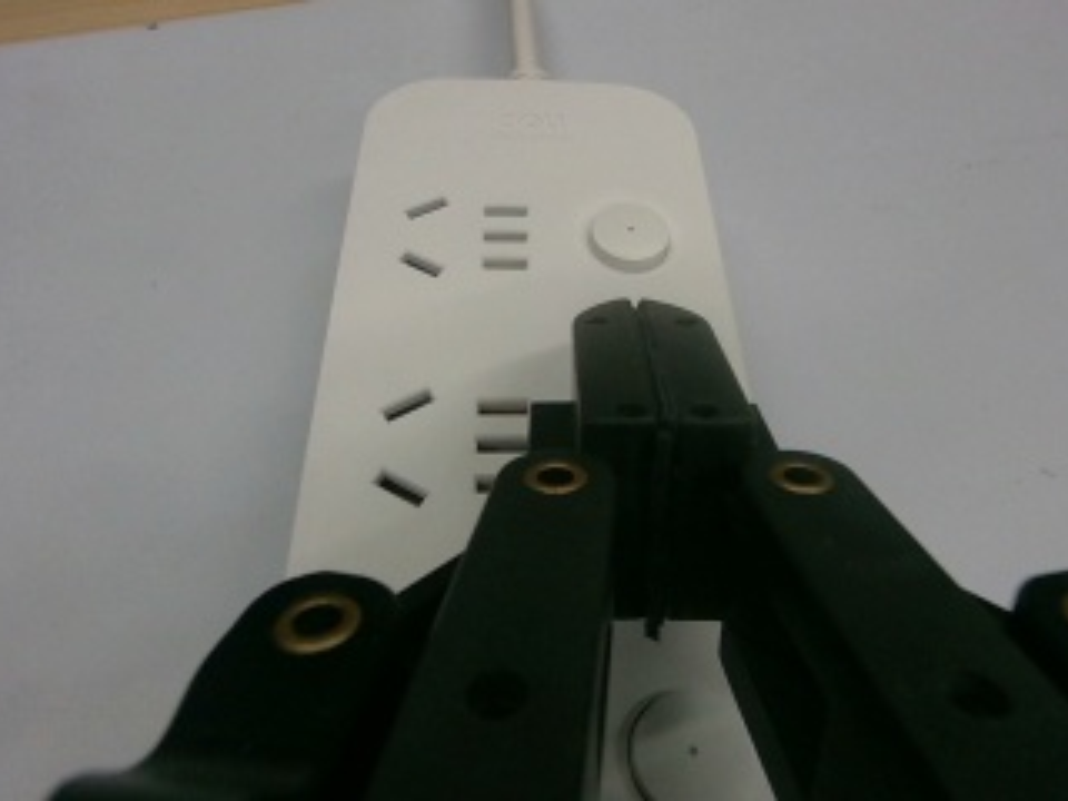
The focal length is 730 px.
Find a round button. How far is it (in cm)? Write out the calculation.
Pixel: (632, 235)
Endpoints: (592, 238), (669, 238)
Span in pixels = 669 - 592 = 77 px
Real span ~ 1.4 cm
Depth = focal length * real span / span in pixels = 730 * 1.4 / 77 = 13.3 cm
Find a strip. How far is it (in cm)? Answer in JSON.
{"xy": [428, 302], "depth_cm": 12.0}
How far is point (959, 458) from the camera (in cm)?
15.1
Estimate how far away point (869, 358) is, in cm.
16.4
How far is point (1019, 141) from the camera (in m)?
0.211
